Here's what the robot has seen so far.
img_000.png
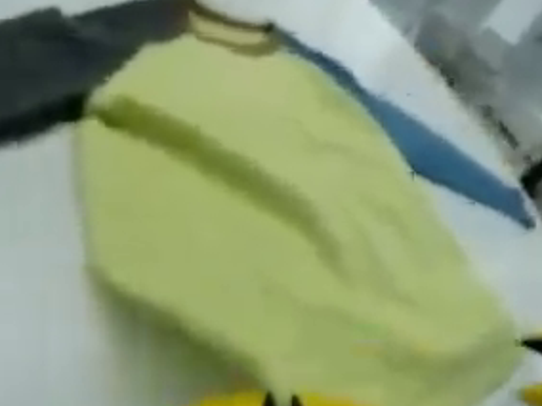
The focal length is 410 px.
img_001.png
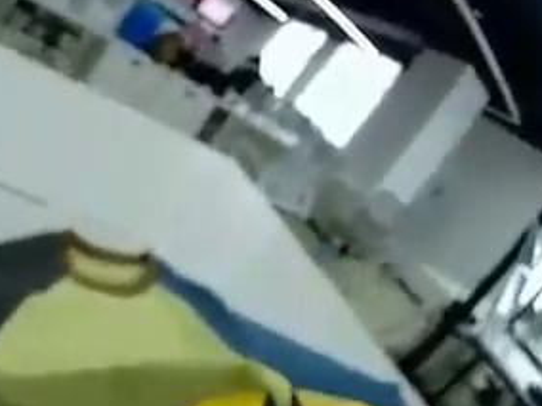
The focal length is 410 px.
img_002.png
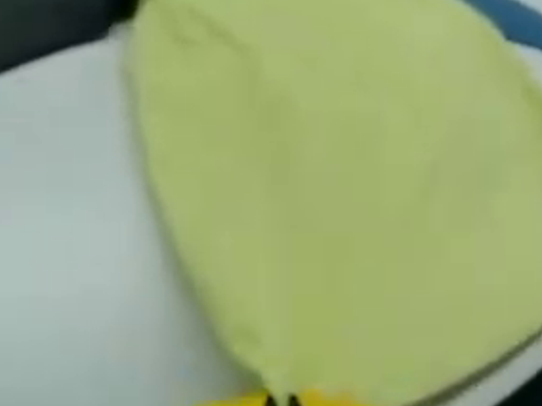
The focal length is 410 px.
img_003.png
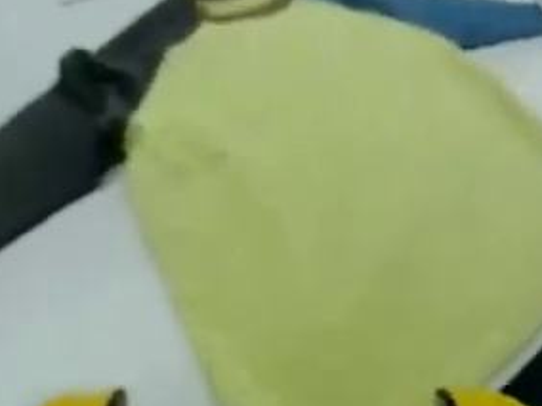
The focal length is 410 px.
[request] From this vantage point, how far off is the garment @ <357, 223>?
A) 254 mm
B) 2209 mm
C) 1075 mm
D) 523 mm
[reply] A
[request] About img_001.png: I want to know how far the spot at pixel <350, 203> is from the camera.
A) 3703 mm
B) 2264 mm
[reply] A
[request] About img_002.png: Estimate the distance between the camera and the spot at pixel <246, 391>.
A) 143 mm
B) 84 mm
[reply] A
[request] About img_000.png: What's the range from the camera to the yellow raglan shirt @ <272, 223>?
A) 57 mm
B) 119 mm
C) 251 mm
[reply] C
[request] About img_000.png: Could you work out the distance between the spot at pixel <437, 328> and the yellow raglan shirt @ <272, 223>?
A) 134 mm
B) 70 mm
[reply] A
